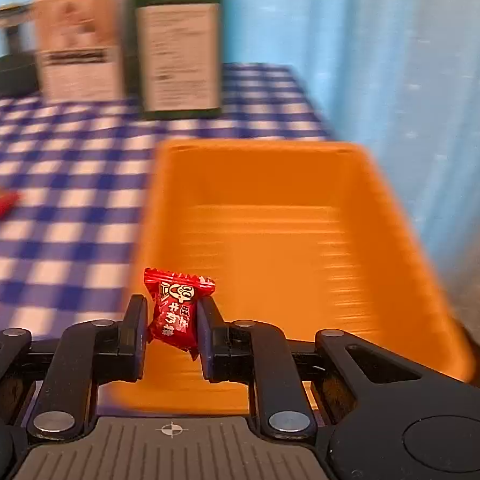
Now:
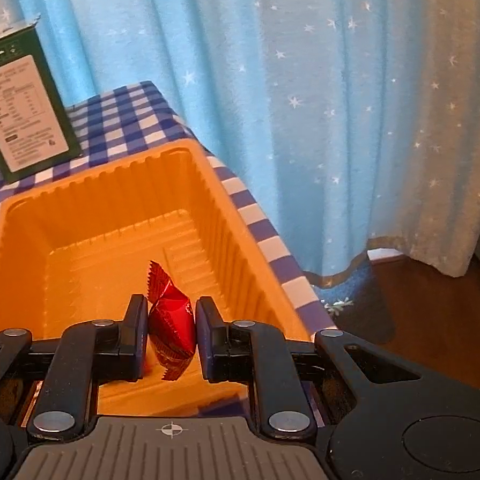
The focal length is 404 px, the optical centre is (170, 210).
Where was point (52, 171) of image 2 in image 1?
[195, 124]
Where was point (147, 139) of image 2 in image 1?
[291, 125]
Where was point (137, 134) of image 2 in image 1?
[280, 116]
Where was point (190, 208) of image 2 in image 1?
[344, 209]
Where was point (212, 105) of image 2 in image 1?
[334, 109]
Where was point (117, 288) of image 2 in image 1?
[262, 265]
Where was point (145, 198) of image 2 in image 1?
[302, 185]
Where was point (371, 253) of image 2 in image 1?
hidden
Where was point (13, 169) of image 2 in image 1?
[152, 108]
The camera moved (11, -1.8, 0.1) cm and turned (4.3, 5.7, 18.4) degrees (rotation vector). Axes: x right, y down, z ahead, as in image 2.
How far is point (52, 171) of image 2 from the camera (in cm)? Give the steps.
Match in image 1: (195, 124)
Lens distortion: small
With the camera's turn undone = (195, 124) rotated by (-4.3, -5.7, -18.4) degrees = (132, 158)
Shift in x = 132 - 52 = 80 px
Pixels from centre = 132 - 170 = -38 px
Depth = (focal length × move right - pixels from centre × move ahead) / shift = (404 × 11 - (-38) × 0.1) / 80 = (4444 - (-3.8)) / 80 = 4447.8 / 80 = 55.6 cm
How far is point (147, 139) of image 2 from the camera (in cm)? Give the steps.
Match in image 1: (291, 125)
Lens distortion: too large to triangulate
Estimated depth ≈ 55.9 cm
